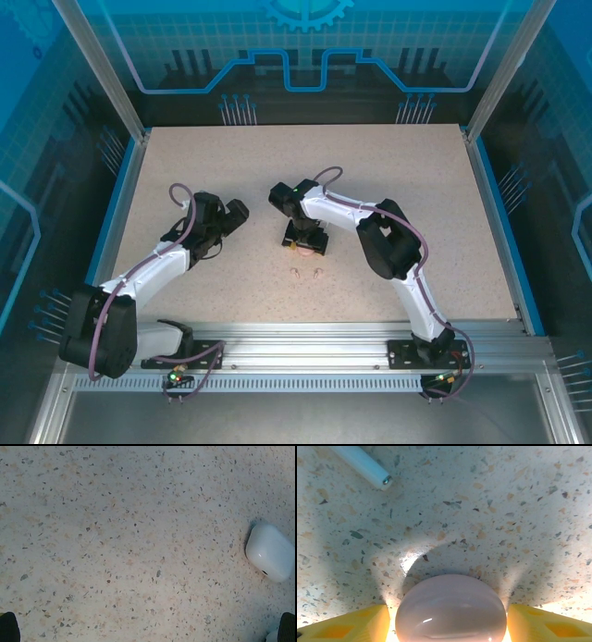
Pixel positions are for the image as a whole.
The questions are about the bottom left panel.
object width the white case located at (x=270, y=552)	59 millimetres
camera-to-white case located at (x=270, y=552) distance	251 millimetres
